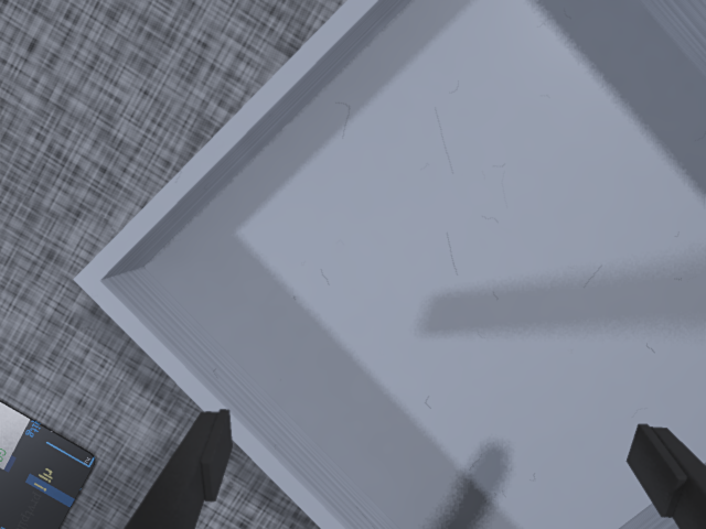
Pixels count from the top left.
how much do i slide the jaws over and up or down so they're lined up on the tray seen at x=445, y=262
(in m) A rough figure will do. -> right by 0.01 / up by 0.02
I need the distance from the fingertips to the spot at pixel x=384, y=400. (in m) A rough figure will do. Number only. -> 0.04
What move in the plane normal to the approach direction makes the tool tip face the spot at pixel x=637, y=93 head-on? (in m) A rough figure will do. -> right by 0.06 / up by 0.07
